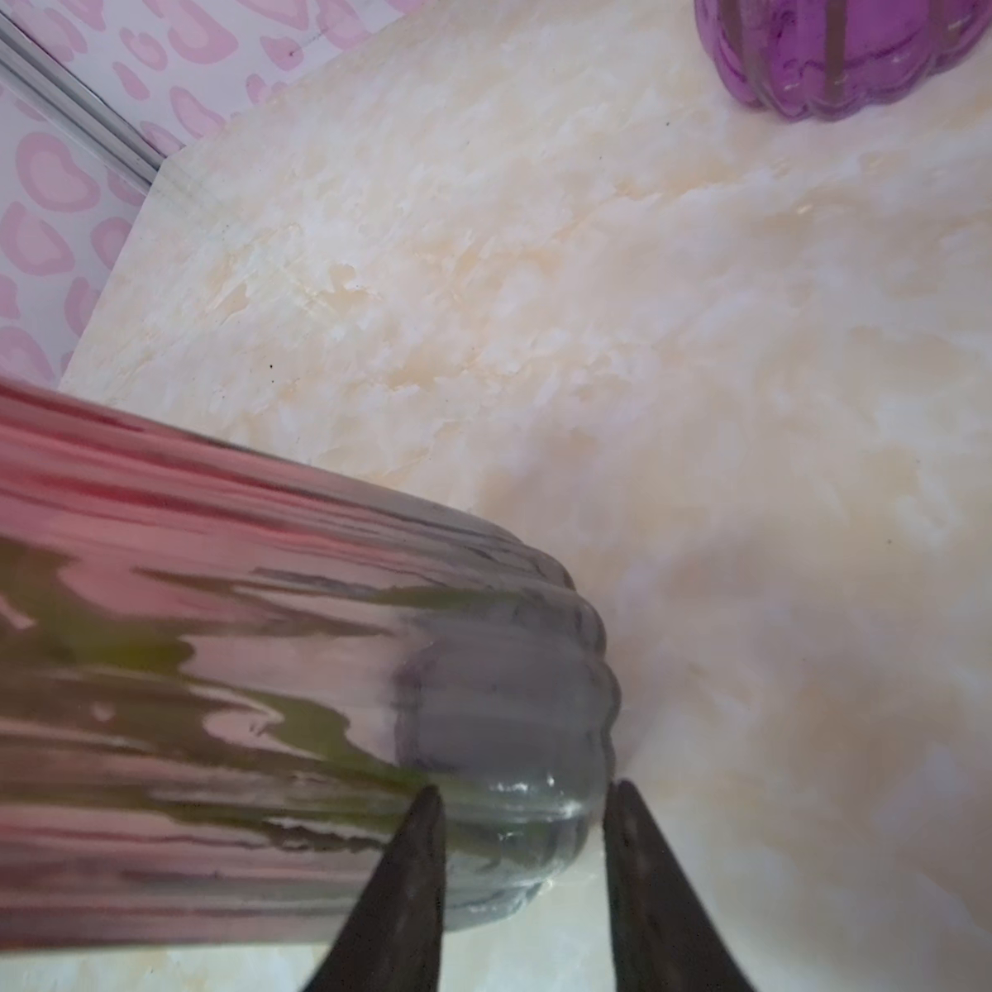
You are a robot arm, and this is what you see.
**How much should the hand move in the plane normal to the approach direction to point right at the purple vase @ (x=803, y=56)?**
9.5 cm to the right, 12.7 cm up

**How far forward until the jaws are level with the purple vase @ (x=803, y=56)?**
16.0 cm

